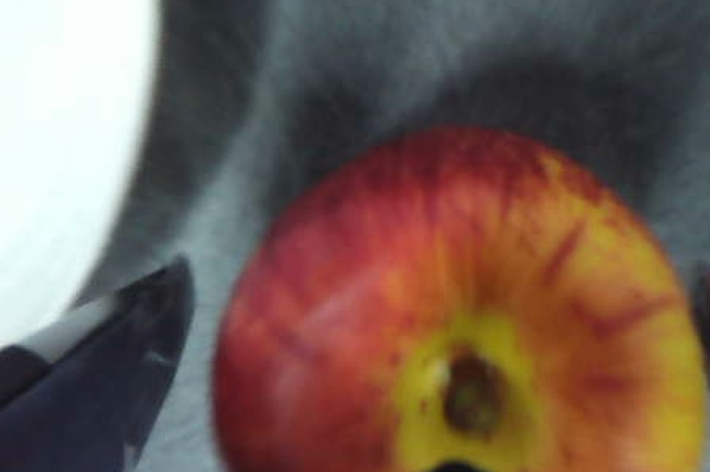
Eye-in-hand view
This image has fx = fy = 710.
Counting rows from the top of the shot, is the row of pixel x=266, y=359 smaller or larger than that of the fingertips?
larger
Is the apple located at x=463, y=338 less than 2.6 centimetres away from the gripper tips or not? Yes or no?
no
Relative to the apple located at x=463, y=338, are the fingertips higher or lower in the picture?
higher
